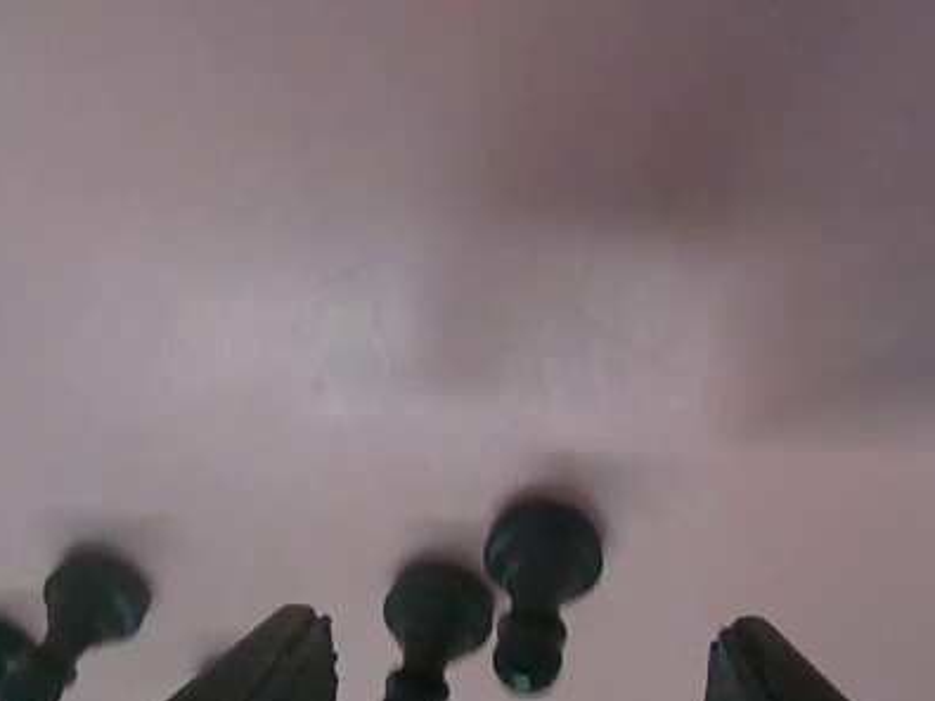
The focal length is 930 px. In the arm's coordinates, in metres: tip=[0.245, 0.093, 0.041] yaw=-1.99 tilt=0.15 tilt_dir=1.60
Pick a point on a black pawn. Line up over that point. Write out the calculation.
Black pawn: pixel (436, 609)
Going straight down, the gripper lands at: (561, 493)
Gap right in the image ≈ -0.017 m
Gap up in the image ≈ -0.019 m
Image right, in the arm's axes = (cos(yaw), sin(yaw)) = (cos(-1.99), sin(-1.99)) = (-0.407, -0.913)
Image up, in the arm's axes = (-sin(yaw), cos(yaw)) = (0.913, -0.407)
Move = gap right · image right + gap up · image up = -0.017 · (-0.407, -0.913) + (-0.019) · (0.913, -0.407) = (-0.010, 0.023) m
New position = tip + move = (0.245, 0.093) + (-0.010, 0.023) = (0.235, 0.116) m
Length of the move = √((-0.010)² + 0.023²) = 0.025 m
Already lined up (within 0.02 m)? 0.025 ≥ 0.02, so no
